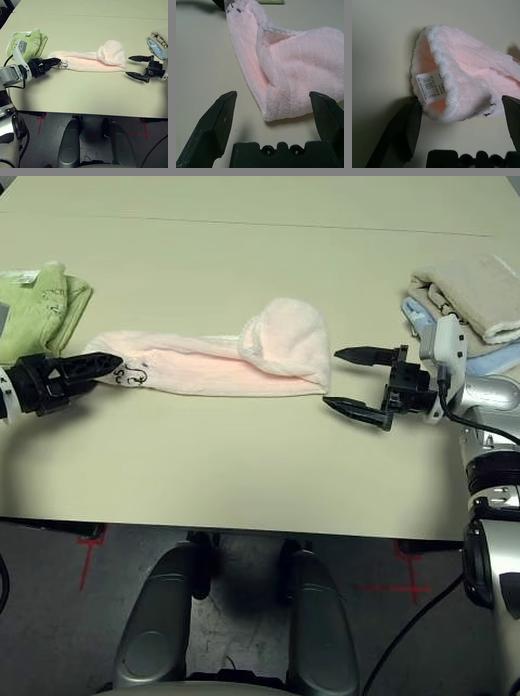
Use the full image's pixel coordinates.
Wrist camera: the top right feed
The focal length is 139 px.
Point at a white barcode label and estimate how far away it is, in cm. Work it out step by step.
Location: (430, 86)
Endpoints: (426, 73), (436, 100)
Size in the image = √((436 − 426)² + (100 − 73)²) = 29 px
Real size ≈ 2.5 cm
Distance from the camera = focal length × real size / size in the image = 139 × 2.5 / 29 = 12.0 cm
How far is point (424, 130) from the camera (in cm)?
13.4
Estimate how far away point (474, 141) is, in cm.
18.3
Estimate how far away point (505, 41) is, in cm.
29.7
